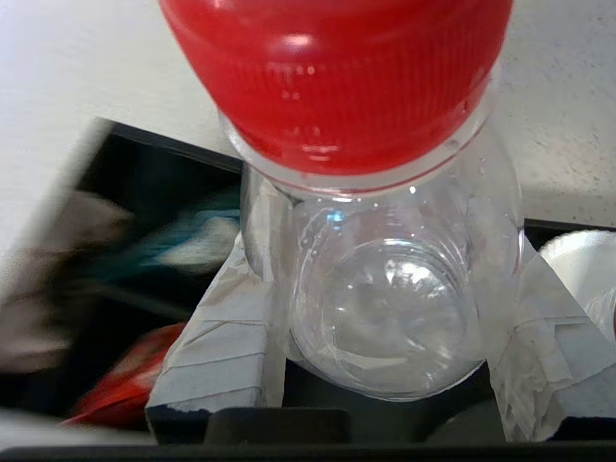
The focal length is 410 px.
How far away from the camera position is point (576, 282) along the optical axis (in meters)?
0.183

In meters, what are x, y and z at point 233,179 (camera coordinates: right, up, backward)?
(-0.036, 0.026, -0.208)

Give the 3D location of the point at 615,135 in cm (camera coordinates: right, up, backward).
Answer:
(19.2, 6.0, -23.8)

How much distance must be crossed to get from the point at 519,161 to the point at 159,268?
8.55 inches

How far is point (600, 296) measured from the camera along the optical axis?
175 mm

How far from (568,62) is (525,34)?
0.039 m

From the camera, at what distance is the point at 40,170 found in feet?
1.129

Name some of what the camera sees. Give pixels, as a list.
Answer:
- bottle [381, 308]

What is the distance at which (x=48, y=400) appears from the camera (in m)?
0.182

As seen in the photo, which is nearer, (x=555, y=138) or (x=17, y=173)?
(x=555, y=138)

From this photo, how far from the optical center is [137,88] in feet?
1.185

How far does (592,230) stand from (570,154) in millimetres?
62

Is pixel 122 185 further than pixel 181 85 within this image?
No

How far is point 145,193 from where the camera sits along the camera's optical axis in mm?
212

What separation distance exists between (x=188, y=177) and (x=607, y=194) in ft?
0.770

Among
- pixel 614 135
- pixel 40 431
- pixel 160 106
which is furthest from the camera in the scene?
pixel 160 106

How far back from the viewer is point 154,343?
18.1 centimetres

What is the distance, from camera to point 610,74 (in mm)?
257
